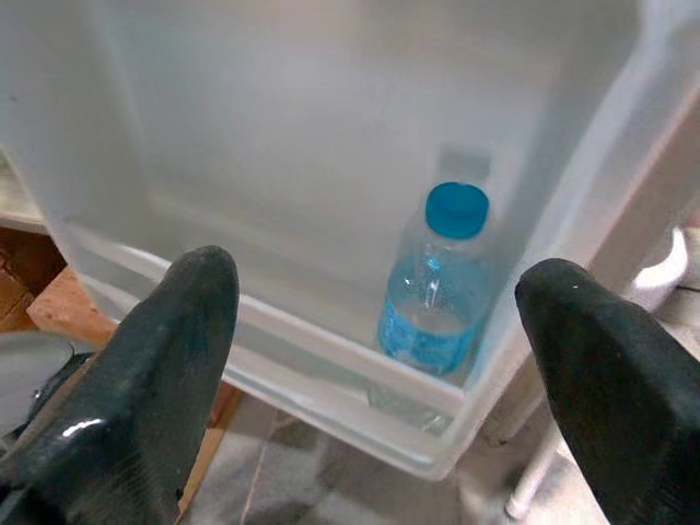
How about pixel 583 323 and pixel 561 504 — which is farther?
pixel 561 504

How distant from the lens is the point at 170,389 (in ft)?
0.213

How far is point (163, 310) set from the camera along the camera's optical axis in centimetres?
7.2

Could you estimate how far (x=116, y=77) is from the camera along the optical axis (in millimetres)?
325

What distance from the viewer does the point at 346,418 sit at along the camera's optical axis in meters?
0.297

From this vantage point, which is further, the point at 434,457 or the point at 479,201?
the point at 434,457

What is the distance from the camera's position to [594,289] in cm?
8.0

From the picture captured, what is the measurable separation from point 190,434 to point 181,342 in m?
0.017

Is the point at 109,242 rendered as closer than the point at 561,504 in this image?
Yes

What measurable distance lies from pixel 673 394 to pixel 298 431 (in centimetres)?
61.8

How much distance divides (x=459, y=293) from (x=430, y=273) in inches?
0.68

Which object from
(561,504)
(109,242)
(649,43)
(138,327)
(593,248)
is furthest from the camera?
(561,504)

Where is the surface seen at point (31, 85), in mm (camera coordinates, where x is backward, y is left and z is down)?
(-289, 207, -112)

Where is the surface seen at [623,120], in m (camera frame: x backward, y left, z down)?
(-0.130, -0.082, -0.041)

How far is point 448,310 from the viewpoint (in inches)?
8.87

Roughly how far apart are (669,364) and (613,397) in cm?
1.0

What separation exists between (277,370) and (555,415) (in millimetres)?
238

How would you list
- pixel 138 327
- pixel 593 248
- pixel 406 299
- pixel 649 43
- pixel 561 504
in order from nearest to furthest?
1. pixel 138 327
2. pixel 649 43
3. pixel 593 248
4. pixel 406 299
5. pixel 561 504

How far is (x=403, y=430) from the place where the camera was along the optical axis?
284mm

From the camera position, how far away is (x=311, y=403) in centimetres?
30.4

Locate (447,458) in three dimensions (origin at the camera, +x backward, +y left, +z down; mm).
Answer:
(-279, -63, 127)

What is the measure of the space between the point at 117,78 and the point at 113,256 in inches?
5.19

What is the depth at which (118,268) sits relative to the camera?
343 mm
